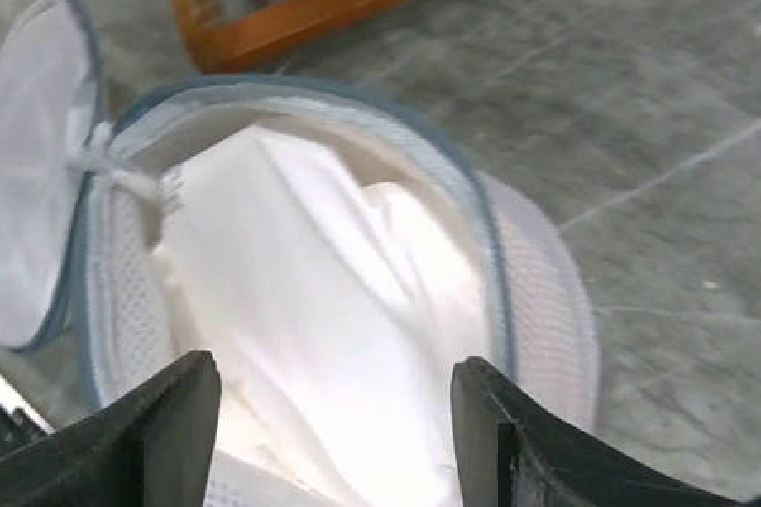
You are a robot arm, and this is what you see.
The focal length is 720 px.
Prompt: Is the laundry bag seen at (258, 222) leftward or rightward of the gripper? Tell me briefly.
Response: Left, judging by the image.

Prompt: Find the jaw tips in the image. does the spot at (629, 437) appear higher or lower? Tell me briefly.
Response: In the image, the spot at (629, 437) appears lower than the jaw tips.

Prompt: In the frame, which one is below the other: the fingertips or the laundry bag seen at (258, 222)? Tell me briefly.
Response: In the frame, the fingertips are below the laundry bag seen at (258, 222).

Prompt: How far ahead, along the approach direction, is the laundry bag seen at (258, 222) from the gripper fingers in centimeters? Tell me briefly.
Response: Around 8.9 centimetres to go.

